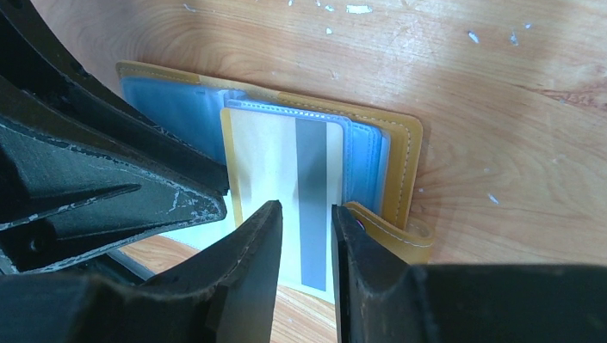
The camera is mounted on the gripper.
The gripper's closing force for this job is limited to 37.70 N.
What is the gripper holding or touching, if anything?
Apparently a white, grey-striped card

depth of the holder @ column 401, row 146 relative to point column 579, row 171, how much more
25 millimeters

From this vantage point, how far off is point column 508, row 79?
106 millimeters

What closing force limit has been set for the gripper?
The closing force limit is 37.70 N.

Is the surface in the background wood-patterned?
Yes, it is

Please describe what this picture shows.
Black gripper fingers reach over a tan-edged, wallet-like holder with blue layers and a white piece with a grey stripe, on a wood-grain surface.

Say the depth of the striped card @ column 256, row 146.
155 millimeters

